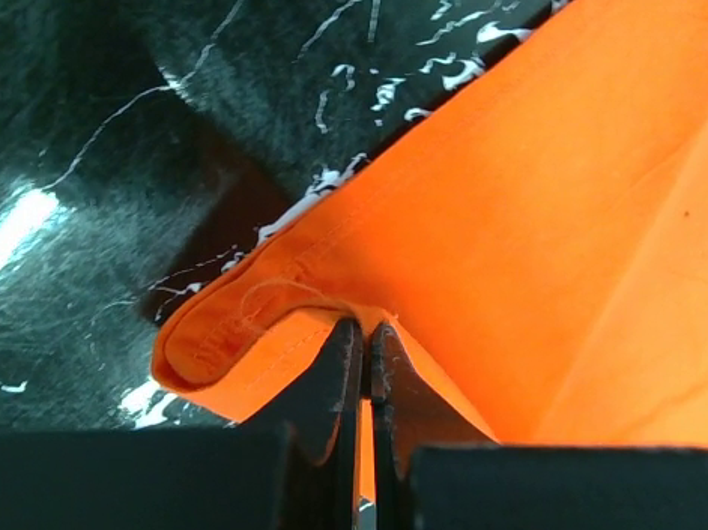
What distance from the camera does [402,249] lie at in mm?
231

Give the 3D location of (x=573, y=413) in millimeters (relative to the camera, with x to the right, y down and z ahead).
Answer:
(137, 93, 359)

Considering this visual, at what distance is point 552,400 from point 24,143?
294 millimetres

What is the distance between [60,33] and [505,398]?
262 mm

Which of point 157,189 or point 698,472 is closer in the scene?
point 698,472

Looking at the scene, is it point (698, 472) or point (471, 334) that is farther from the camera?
point (471, 334)

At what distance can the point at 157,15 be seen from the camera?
0.511ft

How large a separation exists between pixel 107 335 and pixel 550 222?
0.618ft

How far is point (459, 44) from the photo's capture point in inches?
7.89

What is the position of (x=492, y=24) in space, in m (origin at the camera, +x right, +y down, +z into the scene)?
(0.049, -0.084, 0.202)

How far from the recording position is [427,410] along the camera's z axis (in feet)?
0.290

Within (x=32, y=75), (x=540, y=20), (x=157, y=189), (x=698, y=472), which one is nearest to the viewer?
(x=698, y=472)

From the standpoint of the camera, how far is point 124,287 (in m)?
0.188

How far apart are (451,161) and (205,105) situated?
0.095 metres

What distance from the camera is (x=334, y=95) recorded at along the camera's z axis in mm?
189

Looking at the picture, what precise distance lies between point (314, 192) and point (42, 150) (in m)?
0.083

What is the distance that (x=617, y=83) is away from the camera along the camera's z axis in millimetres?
239

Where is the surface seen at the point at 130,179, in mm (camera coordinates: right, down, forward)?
(-65, -25, 173)

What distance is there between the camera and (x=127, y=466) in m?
0.033

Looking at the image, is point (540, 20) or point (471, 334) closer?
point (540, 20)

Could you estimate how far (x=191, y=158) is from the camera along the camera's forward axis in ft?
0.585

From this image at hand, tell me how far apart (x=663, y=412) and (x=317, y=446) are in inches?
17.04

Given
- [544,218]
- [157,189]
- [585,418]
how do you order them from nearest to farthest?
[157,189] < [544,218] < [585,418]
